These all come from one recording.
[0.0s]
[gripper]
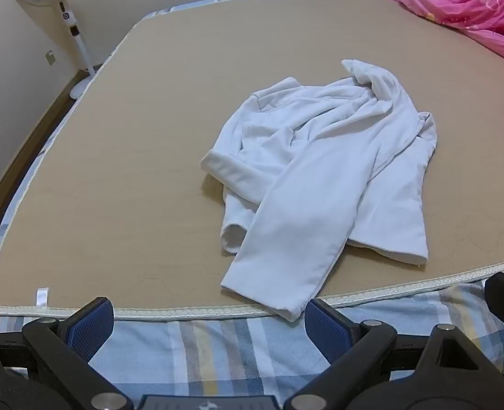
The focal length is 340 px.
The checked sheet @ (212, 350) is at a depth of 34 centimeters.
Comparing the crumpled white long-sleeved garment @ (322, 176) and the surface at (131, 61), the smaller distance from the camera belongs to the crumpled white long-sleeved garment @ (322, 176).
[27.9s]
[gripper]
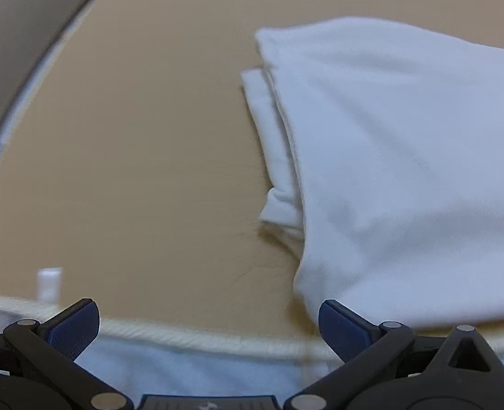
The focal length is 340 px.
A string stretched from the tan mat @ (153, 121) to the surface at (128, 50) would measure 14 centimeters.
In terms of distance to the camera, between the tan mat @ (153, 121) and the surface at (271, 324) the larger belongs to the tan mat @ (153, 121).
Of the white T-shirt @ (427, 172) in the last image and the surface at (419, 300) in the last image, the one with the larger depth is the white T-shirt @ (427, 172) in the last image.
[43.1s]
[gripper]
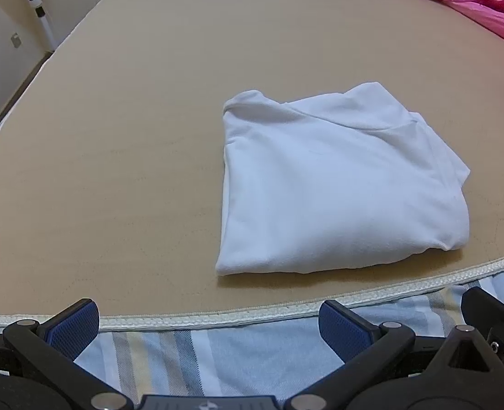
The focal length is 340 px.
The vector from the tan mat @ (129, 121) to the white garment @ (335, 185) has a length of 35 centimeters.
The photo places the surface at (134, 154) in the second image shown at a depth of 28 centimeters.
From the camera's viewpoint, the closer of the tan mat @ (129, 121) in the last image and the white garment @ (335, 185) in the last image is the white garment.
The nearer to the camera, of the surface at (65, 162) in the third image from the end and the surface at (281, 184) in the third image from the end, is the surface at (281, 184) in the third image from the end.
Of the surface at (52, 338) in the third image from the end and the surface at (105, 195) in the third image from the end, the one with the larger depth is the surface at (105, 195) in the third image from the end.
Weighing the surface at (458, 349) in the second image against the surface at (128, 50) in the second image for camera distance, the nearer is the surface at (458, 349) in the second image.
